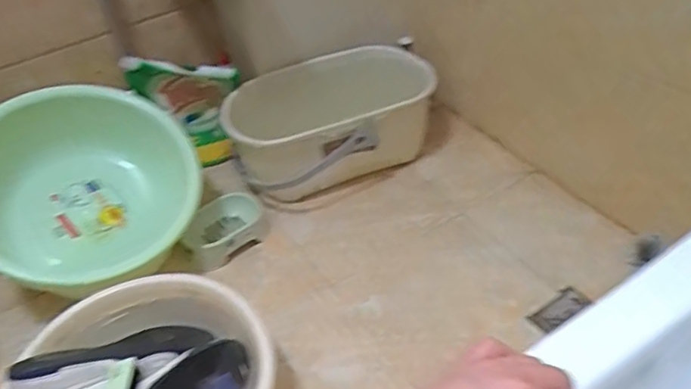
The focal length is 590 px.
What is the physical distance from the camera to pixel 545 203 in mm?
1056

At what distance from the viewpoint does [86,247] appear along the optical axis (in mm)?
1042

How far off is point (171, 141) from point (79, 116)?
16.1 centimetres

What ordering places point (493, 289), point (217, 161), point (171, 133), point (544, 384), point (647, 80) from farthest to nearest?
1. point (217, 161)
2. point (171, 133)
3. point (493, 289)
4. point (647, 80)
5. point (544, 384)

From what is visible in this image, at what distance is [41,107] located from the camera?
991mm

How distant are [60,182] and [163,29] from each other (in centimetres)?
36.9

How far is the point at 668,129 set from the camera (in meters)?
0.852

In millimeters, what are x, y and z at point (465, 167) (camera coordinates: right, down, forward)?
(237, -53, 1157)

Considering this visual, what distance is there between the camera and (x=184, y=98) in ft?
3.845

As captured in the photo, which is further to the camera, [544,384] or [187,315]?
[187,315]

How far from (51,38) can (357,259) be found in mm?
675

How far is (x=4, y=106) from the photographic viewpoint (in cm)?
96.0

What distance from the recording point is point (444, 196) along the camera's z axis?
1.113 metres

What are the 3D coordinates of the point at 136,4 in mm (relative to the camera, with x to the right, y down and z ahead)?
(-387, -352, 1084)

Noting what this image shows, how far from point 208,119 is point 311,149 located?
30.9cm

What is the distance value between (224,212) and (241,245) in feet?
0.269

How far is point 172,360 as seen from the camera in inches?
30.75

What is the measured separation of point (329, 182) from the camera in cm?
111.6

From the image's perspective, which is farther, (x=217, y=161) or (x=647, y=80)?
(x=217, y=161)

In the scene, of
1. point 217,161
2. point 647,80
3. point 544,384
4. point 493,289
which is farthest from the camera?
point 217,161

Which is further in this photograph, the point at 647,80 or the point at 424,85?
the point at 424,85

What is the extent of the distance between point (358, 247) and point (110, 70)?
641mm

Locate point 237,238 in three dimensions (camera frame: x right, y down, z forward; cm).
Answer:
(-19.4, 7.8, 104.8)
